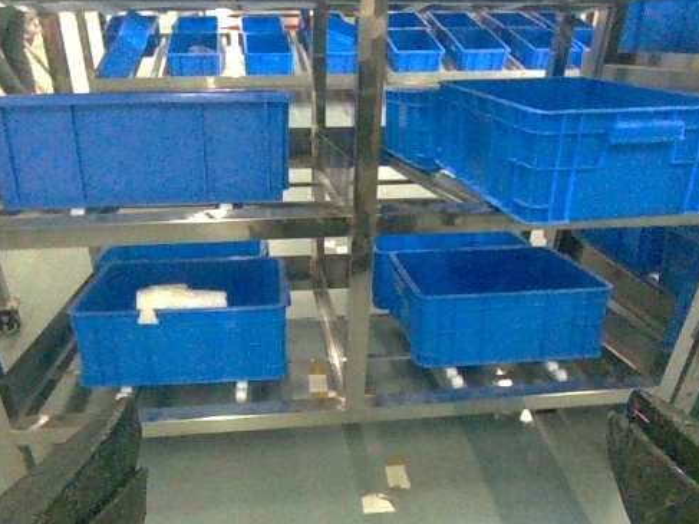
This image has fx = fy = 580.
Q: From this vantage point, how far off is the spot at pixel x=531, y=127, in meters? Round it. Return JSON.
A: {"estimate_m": 0.80}
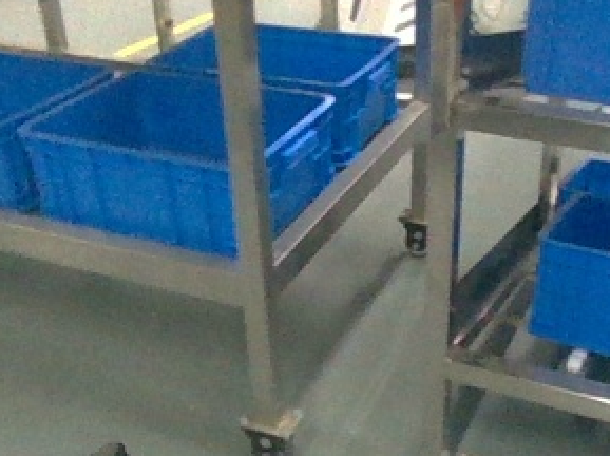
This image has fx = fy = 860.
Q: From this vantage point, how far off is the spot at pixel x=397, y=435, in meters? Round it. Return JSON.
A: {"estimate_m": 1.53}
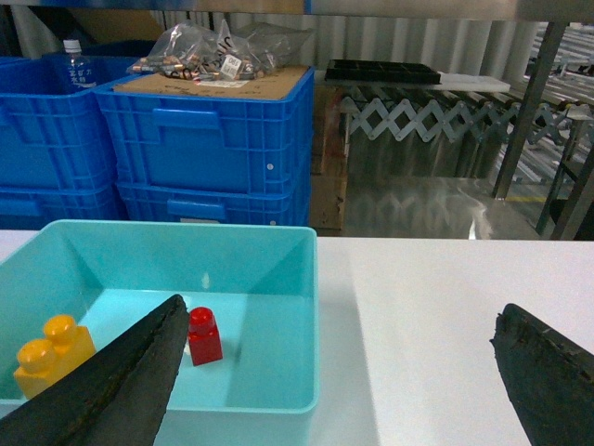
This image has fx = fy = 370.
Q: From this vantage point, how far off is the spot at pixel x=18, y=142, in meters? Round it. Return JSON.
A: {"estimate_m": 0.59}
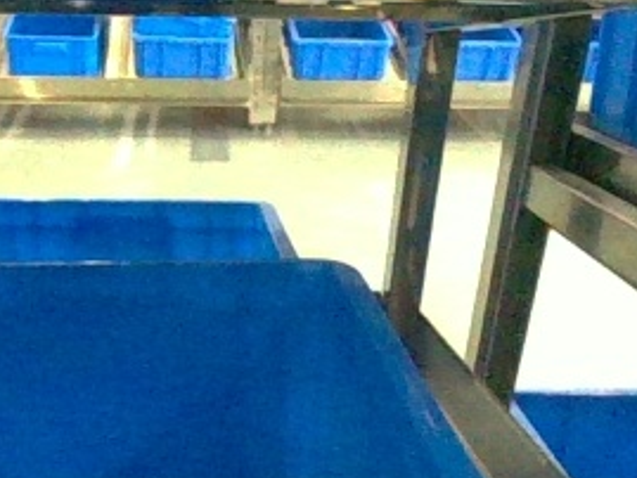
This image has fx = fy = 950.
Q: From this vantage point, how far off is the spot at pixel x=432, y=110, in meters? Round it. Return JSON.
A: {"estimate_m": 0.99}
